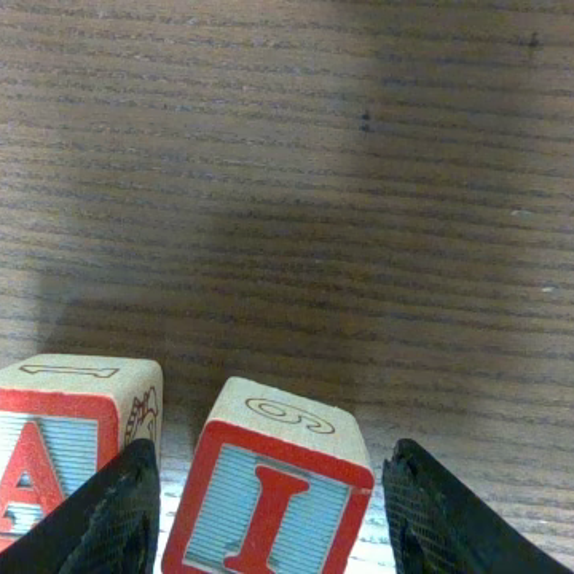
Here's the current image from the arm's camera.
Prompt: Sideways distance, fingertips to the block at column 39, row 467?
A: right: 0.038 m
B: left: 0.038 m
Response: B

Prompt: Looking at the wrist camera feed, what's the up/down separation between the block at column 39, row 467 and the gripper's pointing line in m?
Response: up: 0.006 m

